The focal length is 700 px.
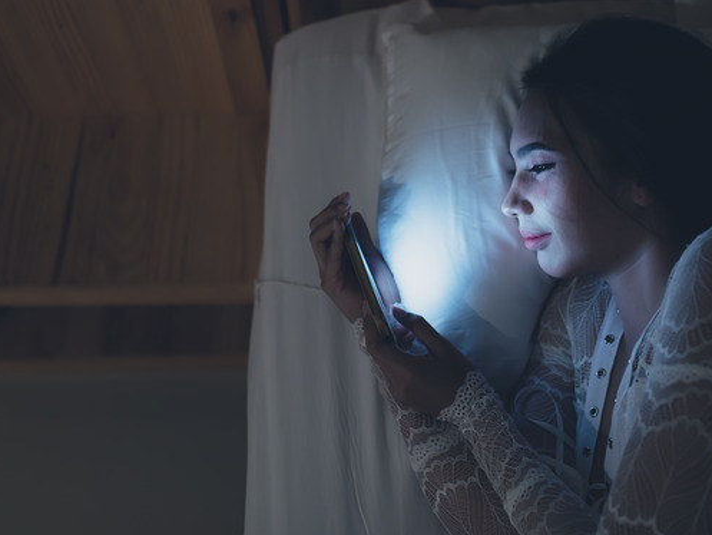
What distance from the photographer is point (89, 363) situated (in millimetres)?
1674

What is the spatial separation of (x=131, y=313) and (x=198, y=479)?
0.44 meters

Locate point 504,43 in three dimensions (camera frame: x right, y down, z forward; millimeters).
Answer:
(250, -375, 1163)

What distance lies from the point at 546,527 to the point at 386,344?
0.32 metres

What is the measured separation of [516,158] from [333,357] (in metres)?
0.41

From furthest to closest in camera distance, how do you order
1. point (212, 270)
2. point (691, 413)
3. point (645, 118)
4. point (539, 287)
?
point (212, 270) > point (539, 287) > point (645, 118) > point (691, 413)

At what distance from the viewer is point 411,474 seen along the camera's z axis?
1015mm

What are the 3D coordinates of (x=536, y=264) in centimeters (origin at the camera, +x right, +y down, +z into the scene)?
(29, 0, 110)

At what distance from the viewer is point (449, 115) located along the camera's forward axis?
1.14 meters

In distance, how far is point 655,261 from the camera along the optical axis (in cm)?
95

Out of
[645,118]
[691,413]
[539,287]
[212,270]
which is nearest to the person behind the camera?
[691,413]

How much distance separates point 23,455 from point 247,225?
0.74 m

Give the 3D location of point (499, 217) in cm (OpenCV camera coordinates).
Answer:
(23, -8, 110)

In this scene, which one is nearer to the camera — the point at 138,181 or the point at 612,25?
the point at 612,25

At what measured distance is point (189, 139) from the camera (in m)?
1.57

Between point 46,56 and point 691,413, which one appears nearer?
point 691,413

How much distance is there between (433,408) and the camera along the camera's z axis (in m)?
0.98

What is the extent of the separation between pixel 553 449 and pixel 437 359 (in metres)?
0.23

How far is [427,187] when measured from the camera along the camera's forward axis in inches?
44.2

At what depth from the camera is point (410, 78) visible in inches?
47.1

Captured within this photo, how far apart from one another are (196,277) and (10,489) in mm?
654

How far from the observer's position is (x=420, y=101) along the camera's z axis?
1.17 m

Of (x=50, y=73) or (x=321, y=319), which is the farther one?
(x=50, y=73)
